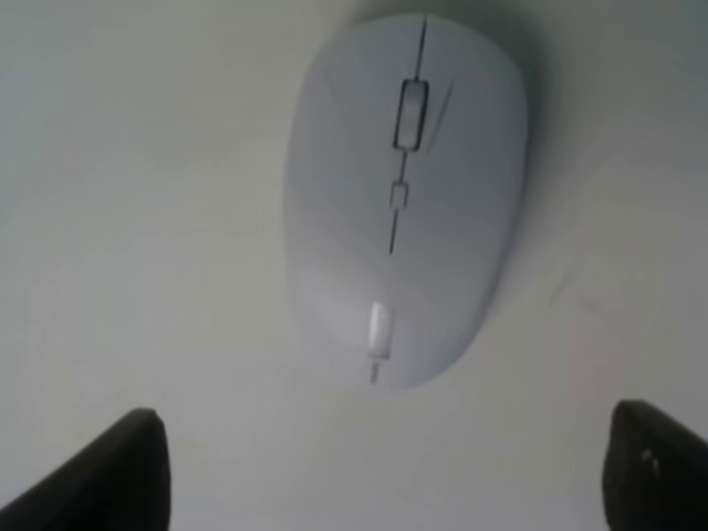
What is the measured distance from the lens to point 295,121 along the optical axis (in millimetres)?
186

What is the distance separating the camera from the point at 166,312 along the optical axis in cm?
21.6

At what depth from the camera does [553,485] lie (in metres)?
0.218

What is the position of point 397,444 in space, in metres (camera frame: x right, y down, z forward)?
(0.015, 0.060, 0.221)

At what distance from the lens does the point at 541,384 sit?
0.206 m

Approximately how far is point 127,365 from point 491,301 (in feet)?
0.397

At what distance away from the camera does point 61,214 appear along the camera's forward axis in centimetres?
20.9

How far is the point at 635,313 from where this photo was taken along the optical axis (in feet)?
0.638

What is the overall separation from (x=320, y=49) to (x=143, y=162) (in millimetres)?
62

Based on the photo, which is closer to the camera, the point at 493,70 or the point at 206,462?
the point at 493,70

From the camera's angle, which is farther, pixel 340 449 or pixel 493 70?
pixel 340 449

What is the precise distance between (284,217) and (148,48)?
59 mm

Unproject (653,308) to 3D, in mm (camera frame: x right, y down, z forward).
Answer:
(85, 13, 193)

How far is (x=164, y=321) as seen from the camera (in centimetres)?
21.7

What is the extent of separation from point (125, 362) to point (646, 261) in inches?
6.48

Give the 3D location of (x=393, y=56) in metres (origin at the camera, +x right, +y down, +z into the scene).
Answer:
(0.010, -0.053, 0.173)

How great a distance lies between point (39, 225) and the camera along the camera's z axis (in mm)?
211

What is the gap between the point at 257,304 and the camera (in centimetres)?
21.1

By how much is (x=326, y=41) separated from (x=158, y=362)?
0.382 feet

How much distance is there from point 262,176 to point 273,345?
55mm
